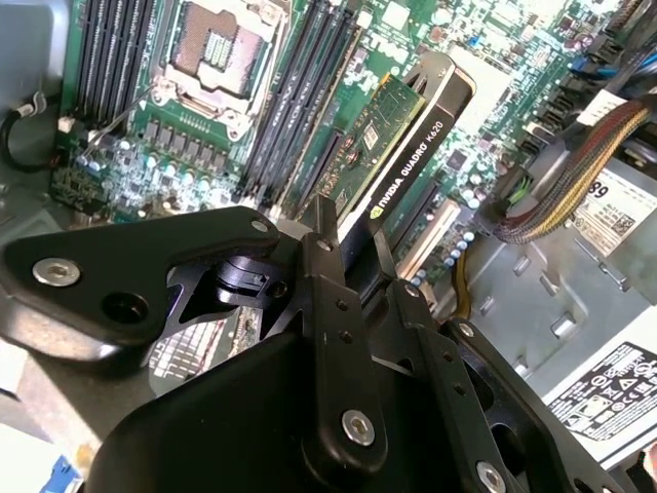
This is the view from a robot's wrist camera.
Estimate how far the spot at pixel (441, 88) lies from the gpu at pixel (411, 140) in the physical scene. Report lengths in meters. 0.017m.
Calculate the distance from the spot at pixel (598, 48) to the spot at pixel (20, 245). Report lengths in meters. 0.317m.
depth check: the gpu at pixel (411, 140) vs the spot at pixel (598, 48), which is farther The spot at pixel (598, 48).
